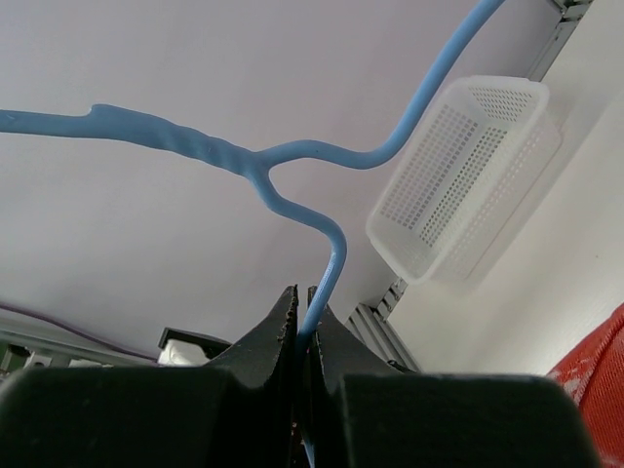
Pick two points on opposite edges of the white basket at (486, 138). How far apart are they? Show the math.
Actual size ≈ 35.0 cm
Edge pixels: (394, 270), (527, 80)
Size in pixels = √((527 - 394)² + (270 - 80)²) = 232 px
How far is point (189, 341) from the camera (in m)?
0.568
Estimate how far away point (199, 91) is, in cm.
63.6
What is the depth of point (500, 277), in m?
0.595
